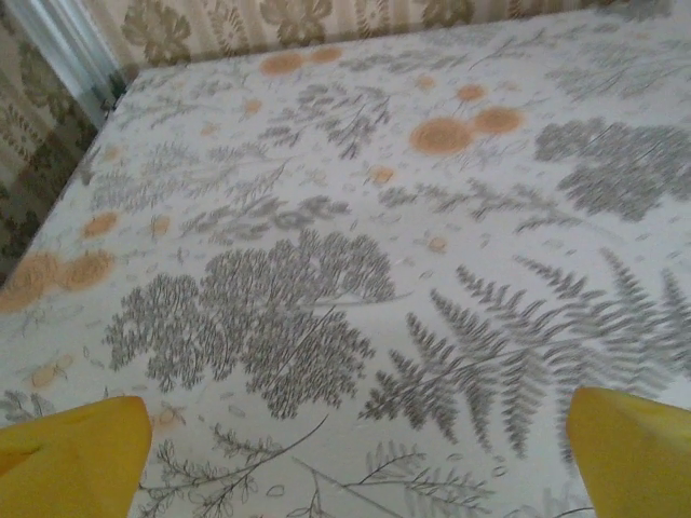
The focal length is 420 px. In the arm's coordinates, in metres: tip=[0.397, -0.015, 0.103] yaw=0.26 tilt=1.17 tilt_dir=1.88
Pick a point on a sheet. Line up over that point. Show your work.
Sheet: pixel (356, 261)
Going straight down, the gripper lands at: (388, 498)
Error right in the image ≈ -0.009 m
Error up in the image ≈ 0.115 m
Image right, in the arm's axes = (cos(yaw), sin(yaw)) = (cos(0.26), sin(0.26)) = (0.966, 0.257)
Image up, in the arm's axes = (-sin(yaw), cos(yaw)) = (-0.257, 0.966)
Move = error right × image right + error up × image up = -0.009 × (0.966, 0.257) + 0.115 × (-0.257, 0.966) = (-0.038, 0.109) m
Target = tip + move = (0.397, -0.015) + (-0.038, 0.109) = (0.359, 0.094) m
Distance to move = √((-0.038)² + 0.109²) = 0.115 m
Lined up to begin with (within 0.02 m)? 0.115 ≥ 0.02, so no
